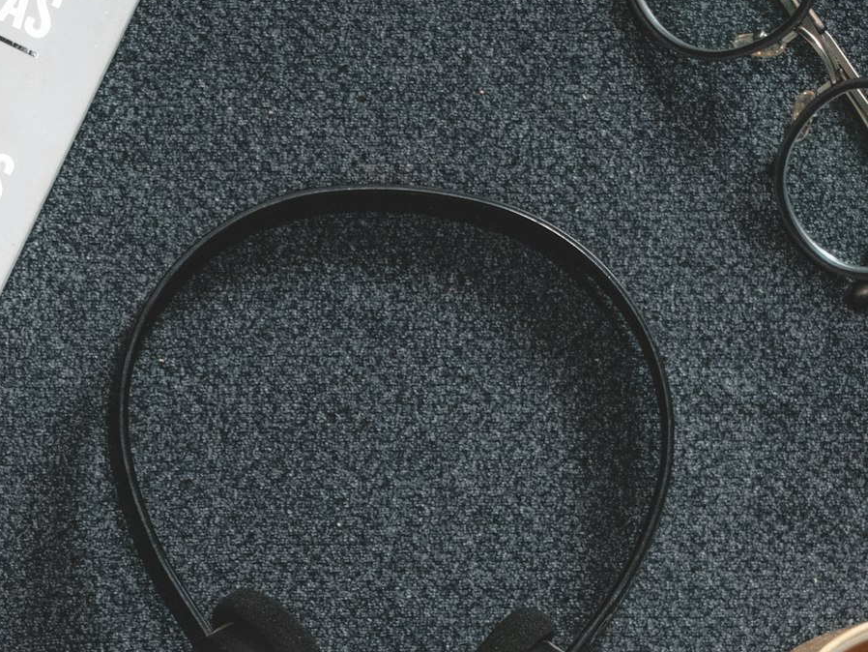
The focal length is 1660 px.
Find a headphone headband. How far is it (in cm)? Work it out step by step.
Pixel: (378, 203)
Endpoints: (114, 384), (647, 331)
Span in the image = sqrt((647 - 114)**2 + (384 - 331)**2) = 536 px
Actual span ~ 14.6 cm
Depth = focal length * actual span / span in the image = 1660 * 14.6 / 536 = 45.2 cm
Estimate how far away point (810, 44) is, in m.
0.493
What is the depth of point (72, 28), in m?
0.480
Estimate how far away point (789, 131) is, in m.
0.487
